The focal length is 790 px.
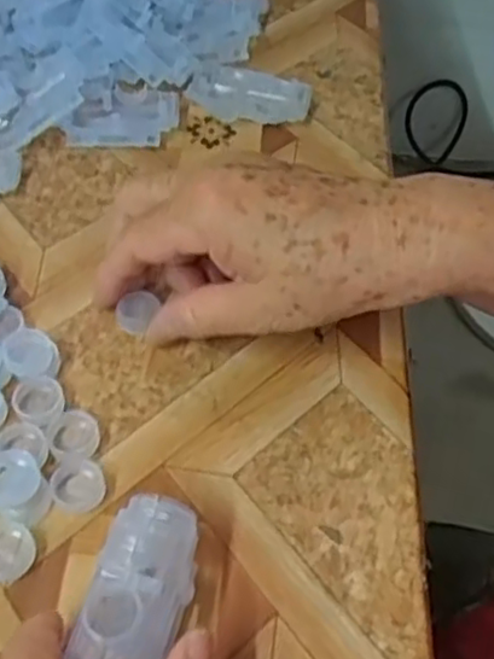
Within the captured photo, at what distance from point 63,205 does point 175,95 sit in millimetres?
101

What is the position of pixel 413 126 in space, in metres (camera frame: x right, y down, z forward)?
(0.372, -0.454, 1.742)

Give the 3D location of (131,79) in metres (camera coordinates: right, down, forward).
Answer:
(-0.069, -0.149, 0.471)

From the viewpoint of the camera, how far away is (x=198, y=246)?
31.6 centimetres

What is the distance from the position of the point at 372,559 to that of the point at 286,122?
0.266 meters

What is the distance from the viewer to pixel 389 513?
1.016ft

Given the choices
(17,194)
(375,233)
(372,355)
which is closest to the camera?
(375,233)

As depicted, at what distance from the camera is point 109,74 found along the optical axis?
461mm

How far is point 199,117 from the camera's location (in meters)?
0.468

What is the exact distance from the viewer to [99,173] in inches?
17.14

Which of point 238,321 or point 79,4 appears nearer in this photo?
point 238,321

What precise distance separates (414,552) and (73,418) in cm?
14.7

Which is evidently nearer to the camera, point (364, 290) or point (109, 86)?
point (364, 290)

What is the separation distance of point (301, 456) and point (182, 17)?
0.318 meters

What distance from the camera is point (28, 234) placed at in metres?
0.405

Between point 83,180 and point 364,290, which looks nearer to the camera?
point 364,290

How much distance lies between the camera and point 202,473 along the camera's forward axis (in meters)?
0.322

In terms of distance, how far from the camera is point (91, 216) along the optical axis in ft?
1.361

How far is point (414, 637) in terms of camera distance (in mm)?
282

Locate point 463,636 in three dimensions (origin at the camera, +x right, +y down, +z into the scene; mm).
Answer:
(113, 160, 413)

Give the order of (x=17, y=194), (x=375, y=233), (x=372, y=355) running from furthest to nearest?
(x=17, y=194) > (x=372, y=355) > (x=375, y=233)

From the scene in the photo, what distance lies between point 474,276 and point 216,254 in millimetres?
102

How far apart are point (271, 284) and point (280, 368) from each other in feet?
0.184
